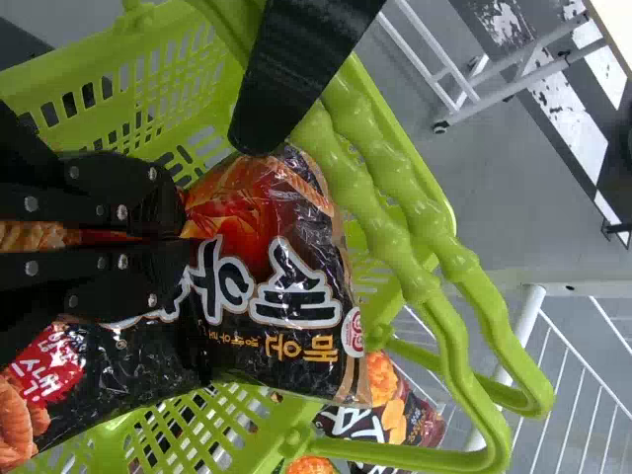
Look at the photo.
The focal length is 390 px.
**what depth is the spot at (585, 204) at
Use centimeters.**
From the viewpoint of this photo, the spot at (585, 204) is 252.8 centimeters away.

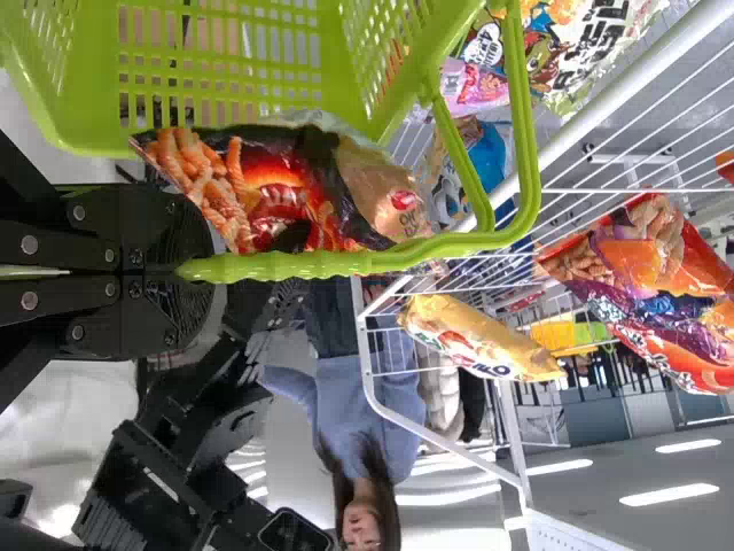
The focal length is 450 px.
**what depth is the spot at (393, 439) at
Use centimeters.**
From the viewpoint of this photo, the spot at (393, 439) is 131.1 centimeters away.

